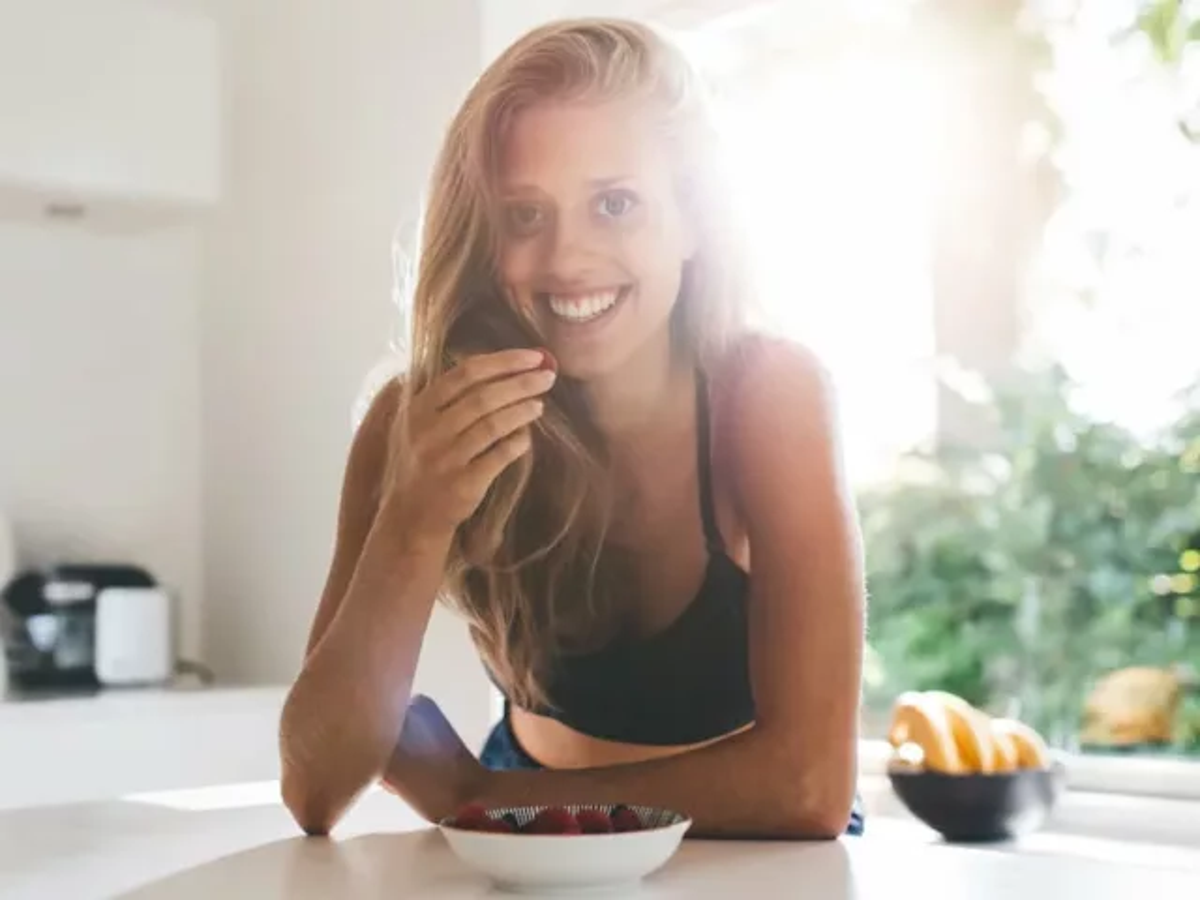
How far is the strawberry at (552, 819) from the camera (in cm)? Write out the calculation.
Edges: (524, 826), (579, 826)
True size ≈ 3.6 cm
Size in pixels = 579 - 524 = 55 px
Focal length ≈ 1520 px
Distance = focal length * true size / size in pixels = 1520 * 3.6 / 55 = 99.5 cm
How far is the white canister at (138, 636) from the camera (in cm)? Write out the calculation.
Edges: (133, 588), (133, 684)
True size ≈ 16.6 cm
Size in pixels = 684 - 588 = 96 px
Distance = focal length * true size / size in pixels = 1520 * 16.6 / 96 = 262.8 cm
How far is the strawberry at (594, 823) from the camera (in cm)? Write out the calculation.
Edges: (576, 821), (612, 821)
True size ≈ 2.3 cm
Size in pixels = 612 - 576 = 36 px
Distance = focal length * true size / size in pixels = 1520 * 2.3 / 36 = 97.1 cm
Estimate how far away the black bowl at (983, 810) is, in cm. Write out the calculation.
Edges: (894, 791), (1057, 790)
True size ≈ 16.6 cm
Size in pixels = sqrt((1057 - 894)^2 + (791 - 790)^2) = 163 px
Distance = focal length * true size / size in pixels = 1520 * 16.6 / 163 = 154.8 cm
